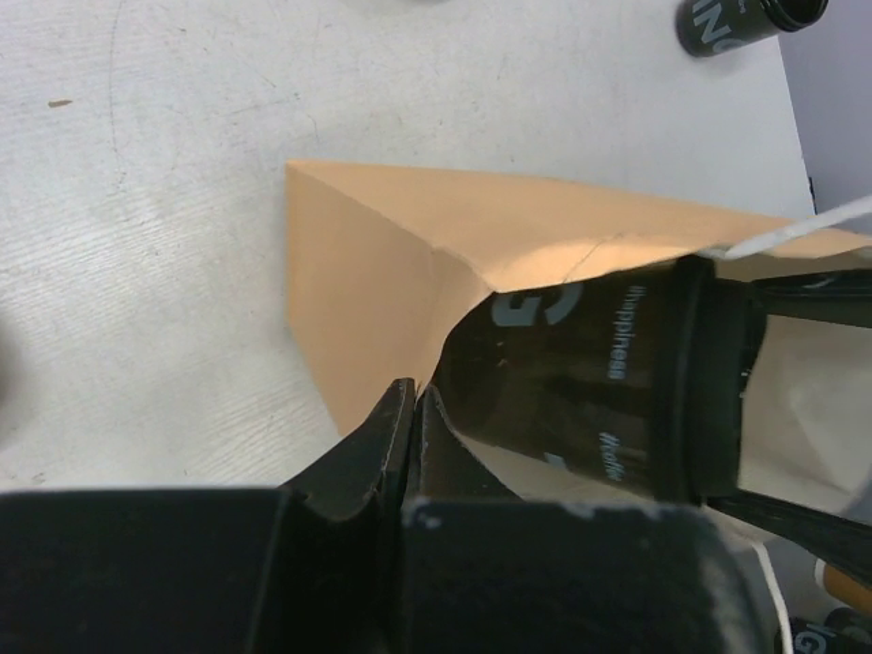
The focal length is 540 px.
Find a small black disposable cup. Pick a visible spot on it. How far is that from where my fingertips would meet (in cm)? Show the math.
Where the fingertips would meet: pixel (415, 394), depth ≈ 14.9 cm
Small black disposable cup: pixel (713, 27), depth ≈ 50.4 cm
Ahead = object depth - fingertip depth = 50.4 - 14.9 = 35.5 cm
Right of the fingertips ≈ 27.2 cm
Down from the fingertips ≈ -30.8 cm
Straight-line distance = √(ahead² + right² + down²) = √(35.5² + 27.2² + (-30.8)²) = 54.3 cm
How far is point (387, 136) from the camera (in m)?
0.41
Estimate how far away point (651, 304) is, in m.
0.17
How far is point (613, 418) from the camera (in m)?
0.18
